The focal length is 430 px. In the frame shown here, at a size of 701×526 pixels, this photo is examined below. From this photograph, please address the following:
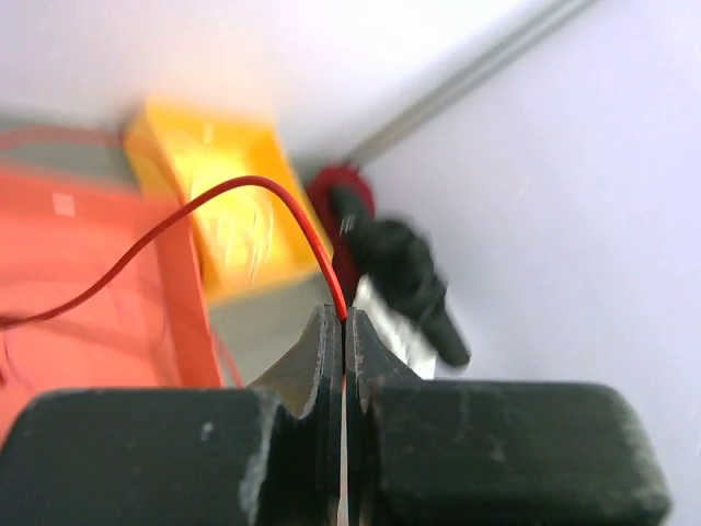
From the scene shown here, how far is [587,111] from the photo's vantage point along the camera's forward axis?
1.878 ft

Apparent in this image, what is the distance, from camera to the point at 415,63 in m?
0.57

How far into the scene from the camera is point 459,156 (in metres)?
0.67

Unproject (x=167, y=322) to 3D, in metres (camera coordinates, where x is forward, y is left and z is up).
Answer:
(0.393, 0.169, -0.053)

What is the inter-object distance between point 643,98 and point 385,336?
1.486 ft

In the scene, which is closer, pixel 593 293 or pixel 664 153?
pixel 664 153

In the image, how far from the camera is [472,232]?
0.67 metres

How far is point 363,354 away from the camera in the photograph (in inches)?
3.82

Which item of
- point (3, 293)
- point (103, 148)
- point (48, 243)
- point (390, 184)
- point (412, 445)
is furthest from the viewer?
point (390, 184)

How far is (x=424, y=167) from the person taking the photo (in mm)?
701

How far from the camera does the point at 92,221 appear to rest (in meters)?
0.36

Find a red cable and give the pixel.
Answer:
(254,179)

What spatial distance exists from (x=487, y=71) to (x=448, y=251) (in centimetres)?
27.3

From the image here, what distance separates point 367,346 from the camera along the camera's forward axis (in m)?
0.10

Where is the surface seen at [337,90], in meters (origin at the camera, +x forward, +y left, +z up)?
(0.555, 0.018, 0.226)

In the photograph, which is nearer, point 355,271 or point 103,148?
point 103,148

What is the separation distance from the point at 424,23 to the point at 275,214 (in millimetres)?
294

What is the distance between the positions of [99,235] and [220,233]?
135mm
